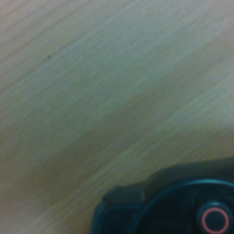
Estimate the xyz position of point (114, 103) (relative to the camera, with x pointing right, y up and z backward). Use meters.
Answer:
(-0.001, 0.005, -0.159)

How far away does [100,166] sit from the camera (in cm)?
16.0

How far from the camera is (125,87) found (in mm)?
159

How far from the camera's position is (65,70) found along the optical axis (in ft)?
0.51

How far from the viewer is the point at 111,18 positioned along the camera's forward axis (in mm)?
157

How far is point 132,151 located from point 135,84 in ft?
0.09

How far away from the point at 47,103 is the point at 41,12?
3.4 centimetres

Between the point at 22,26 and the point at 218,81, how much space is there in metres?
0.08

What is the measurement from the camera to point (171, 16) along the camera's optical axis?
15.9cm

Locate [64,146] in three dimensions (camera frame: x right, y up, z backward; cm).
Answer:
(-2.0, -1.1, -15.8)

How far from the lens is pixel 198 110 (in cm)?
16.2

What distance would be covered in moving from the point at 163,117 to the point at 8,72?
0.202ft

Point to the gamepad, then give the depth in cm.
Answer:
[212, 224], 11.3 cm

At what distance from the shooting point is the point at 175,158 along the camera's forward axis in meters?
0.16

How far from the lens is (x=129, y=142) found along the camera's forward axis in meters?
0.16
